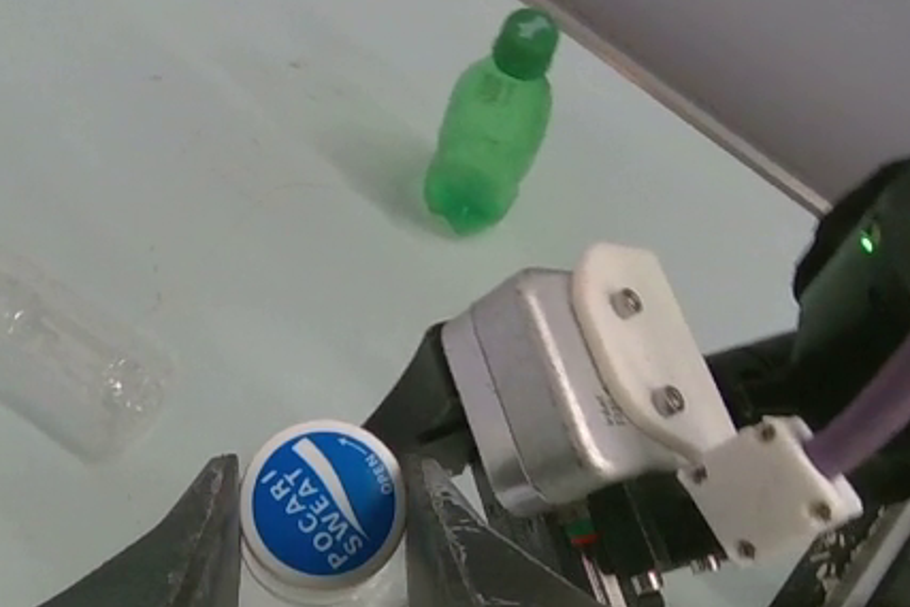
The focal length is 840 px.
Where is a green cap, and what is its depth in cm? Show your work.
Position in the image: (529, 37)
Endpoints: (499, 32), (554, 56)
Apparent size = √((554 − 499)² + (56 − 32)²) = 60 px
True size ≈ 3.0 cm
Depth = focal length × true size / apparent size = 840 × 3.0 / 60 = 42.0 cm
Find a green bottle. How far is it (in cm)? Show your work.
Position in the image: (495, 118)
Endpoints: (447, 105), (542, 137)
Apparent size = √((542 − 447)² + (137 − 105)²) = 100 px
True size ≈ 5.7 cm
Depth = focal length × true size / apparent size = 840 × 5.7 / 100 = 47.9 cm
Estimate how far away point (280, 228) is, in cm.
54.8
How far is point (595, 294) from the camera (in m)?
0.15
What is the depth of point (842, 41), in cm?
56.4
